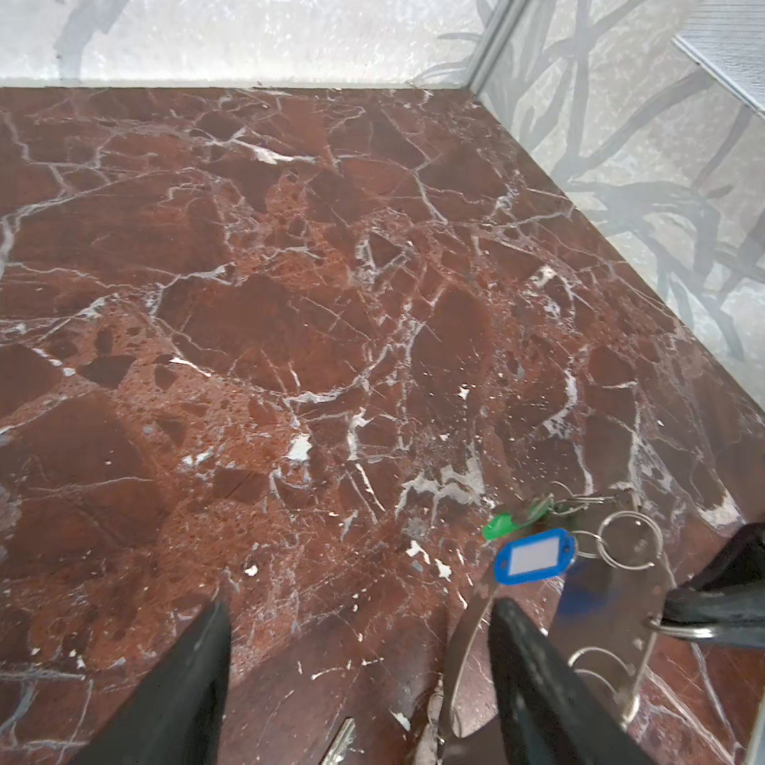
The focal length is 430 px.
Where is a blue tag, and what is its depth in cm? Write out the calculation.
Pixel: (531, 559)
Edges: (495, 570), (575, 546)
Size in pixels = √((575 − 495)² + (570 − 546)²) = 84 px
Real size ≈ 3.9 cm
Distance = focal length × real size ÷ size in pixels = 430 × 3.9 ÷ 84 = 20.0 cm
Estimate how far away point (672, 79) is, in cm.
56.2
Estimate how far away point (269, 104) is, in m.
0.476
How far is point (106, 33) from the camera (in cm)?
40.4
